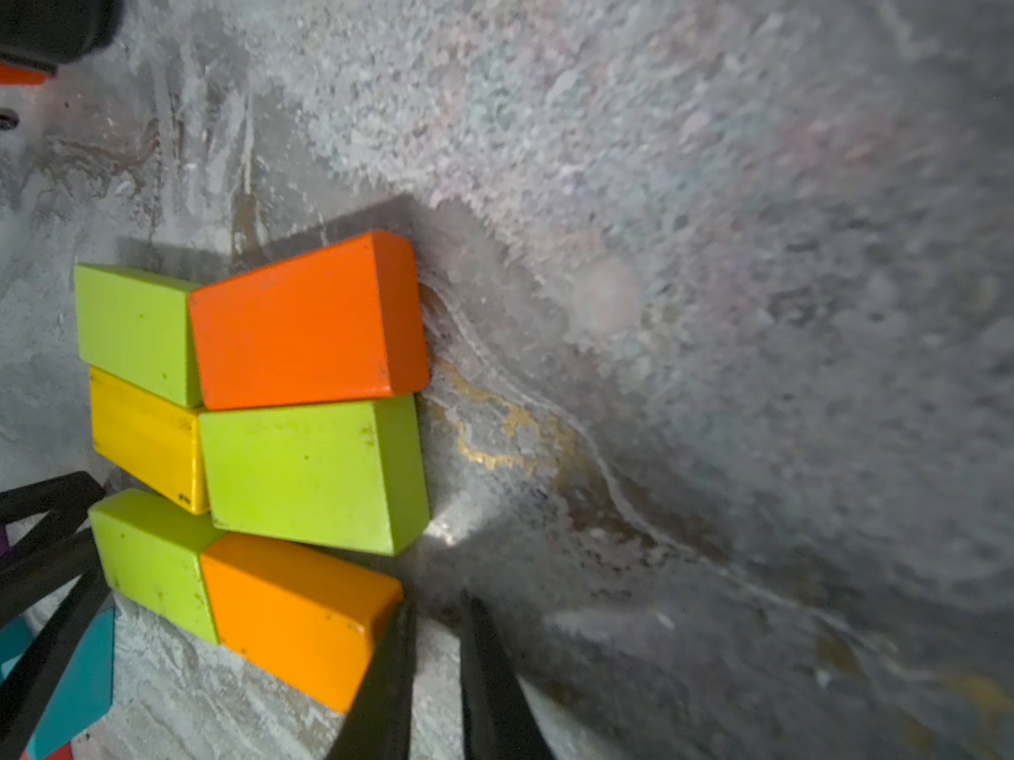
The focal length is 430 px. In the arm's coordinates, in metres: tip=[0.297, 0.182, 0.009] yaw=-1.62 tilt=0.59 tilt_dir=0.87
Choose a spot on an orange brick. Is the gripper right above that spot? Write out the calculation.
Orange brick: pixel (297, 618)
Spot straight below the gripper: (451, 618)
Gap right in the picture ≈ -0.029 m
Gap up in the picture ≈ 0.001 m
Picture right, in the arm's axes = (cos(yaw), sin(yaw)) = (cos(-1.62), sin(-1.62)) = (-0.049, -0.999)
Picture up, in the arm's axes = (-sin(yaw), cos(yaw)) = (0.999, -0.049)
Move = gap right · picture right + gap up · picture up = -0.029 · (-0.049, -0.999) + 0.001 · (0.999, -0.049) = (0.002, 0.029) m
New position = tip + move = (0.297, 0.182) + (0.002, 0.029) = (0.299, 0.211) m
Distance to move = √(0.002² + 0.029²) = 0.029 m
Lined up (within 0.02 m)? 0.029 ≥ 0.02, so no
